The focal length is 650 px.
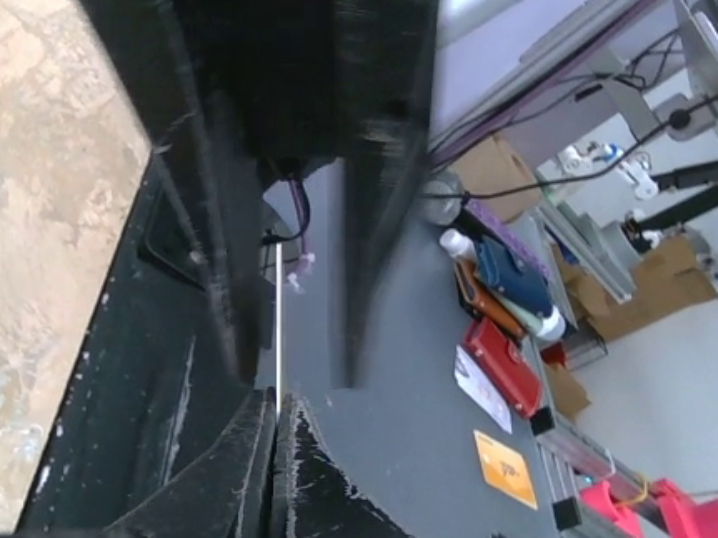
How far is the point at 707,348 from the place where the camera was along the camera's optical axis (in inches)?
104.33

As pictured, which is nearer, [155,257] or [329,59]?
[329,59]

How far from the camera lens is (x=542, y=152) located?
94.8cm

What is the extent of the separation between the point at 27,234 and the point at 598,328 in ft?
9.477

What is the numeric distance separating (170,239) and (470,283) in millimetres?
423

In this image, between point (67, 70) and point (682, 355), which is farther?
point (682, 355)

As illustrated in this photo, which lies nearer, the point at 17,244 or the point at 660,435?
the point at 17,244

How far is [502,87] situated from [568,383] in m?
2.400

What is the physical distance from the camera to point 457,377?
0.650 meters

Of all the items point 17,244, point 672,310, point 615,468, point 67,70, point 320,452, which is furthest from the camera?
point 672,310

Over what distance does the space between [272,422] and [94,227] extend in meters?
0.312

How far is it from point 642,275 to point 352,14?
2.922 metres

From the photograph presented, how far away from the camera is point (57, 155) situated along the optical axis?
1.301 ft

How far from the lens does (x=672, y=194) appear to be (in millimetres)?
1443

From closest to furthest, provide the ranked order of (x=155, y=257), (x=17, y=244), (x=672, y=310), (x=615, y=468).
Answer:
(x=17, y=244) → (x=155, y=257) → (x=615, y=468) → (x=672, y=310)

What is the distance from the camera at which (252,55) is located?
0.562ft

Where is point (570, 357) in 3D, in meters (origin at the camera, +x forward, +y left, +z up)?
(3.027, -0.965, -0.407)

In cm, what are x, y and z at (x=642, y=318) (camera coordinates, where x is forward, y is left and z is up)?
(286.4, -121.4, -21.7)

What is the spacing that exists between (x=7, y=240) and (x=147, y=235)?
0.090 meters

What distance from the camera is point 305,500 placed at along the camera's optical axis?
8.3cm

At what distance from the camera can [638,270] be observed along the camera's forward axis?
280.7cm

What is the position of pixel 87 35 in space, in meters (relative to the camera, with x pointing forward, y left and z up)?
(0.491, 0.209, 0.179)

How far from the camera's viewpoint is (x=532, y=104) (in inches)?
29.76
